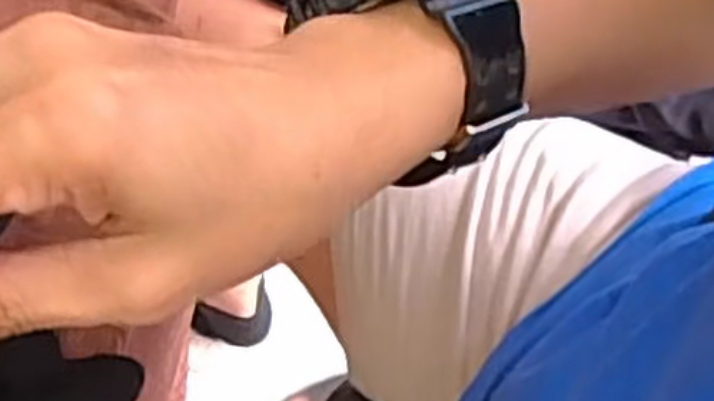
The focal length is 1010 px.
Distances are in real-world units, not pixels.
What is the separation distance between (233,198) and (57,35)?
2.11 inches

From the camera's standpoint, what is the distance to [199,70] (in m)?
0.231

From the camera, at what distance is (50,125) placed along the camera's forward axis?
200 mm

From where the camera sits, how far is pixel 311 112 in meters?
0.243

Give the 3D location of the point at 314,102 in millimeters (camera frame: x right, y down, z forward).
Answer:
(-11, -24, 245)

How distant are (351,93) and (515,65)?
53 millimetres

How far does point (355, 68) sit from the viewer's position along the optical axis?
0.845 ft

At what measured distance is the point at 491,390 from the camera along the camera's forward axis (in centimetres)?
49.6

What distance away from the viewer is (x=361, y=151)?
24.9 centimetres

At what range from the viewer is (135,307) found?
0.232 metres

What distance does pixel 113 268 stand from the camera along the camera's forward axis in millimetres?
229

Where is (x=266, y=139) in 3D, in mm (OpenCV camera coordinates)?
(-21, -14, 233)

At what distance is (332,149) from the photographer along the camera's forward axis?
0.244 meters

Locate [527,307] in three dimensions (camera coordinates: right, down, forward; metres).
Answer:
(0.083, 0.052, 0.533)
